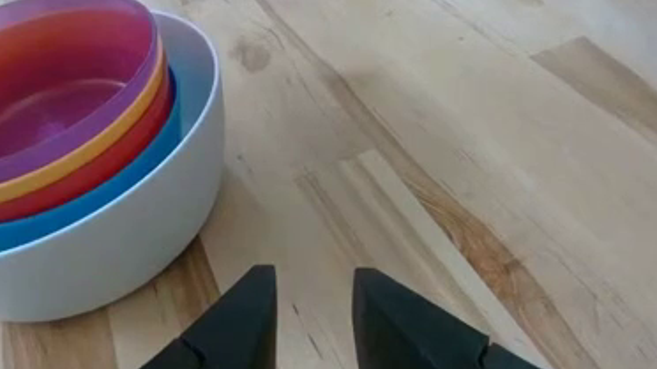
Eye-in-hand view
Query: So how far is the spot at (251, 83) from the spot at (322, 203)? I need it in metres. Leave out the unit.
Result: 0.104
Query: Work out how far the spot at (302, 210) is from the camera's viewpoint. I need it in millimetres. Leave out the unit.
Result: 246
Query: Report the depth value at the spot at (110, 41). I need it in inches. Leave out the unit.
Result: 10.1
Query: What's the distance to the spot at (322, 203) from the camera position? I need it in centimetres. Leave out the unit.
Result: 24.7
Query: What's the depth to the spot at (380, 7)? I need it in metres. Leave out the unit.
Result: 0.358
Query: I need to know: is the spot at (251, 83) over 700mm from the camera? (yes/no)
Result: No
